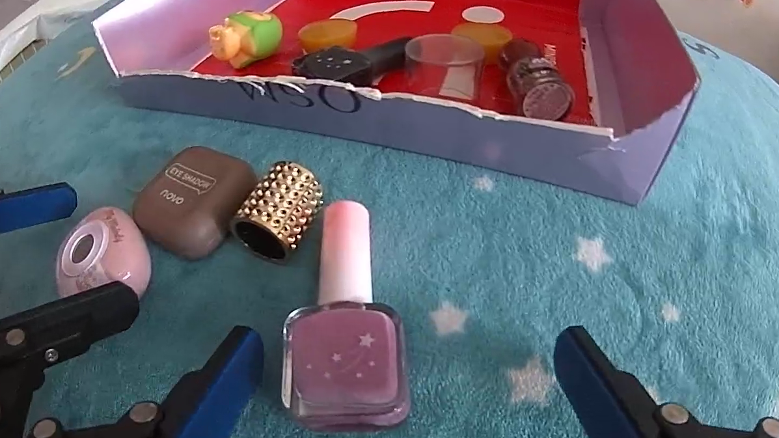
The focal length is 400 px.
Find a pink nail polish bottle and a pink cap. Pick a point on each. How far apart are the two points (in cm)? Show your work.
Pink nail polish bottle: at (342, 346), depth ≈ 10.3 cm
Pink cap: at (346, 220), depth ≈ 13.5 cm
Gap across the image ≈ 3.4 cm
Depth gap = 13.5 - 10.3 = 3.2 cm
Total distance = sqrt(gap across the image^2 + depth gap^2) = sqrt(3.4^2 + 3.2^2) = 4.7 cm
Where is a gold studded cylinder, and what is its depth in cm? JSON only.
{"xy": [284, 202], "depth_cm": 13.3}
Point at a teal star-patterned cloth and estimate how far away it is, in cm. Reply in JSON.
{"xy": [733, 291], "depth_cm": 12.7}
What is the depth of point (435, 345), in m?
0.122
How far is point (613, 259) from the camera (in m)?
0.141
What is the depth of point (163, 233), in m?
0.134
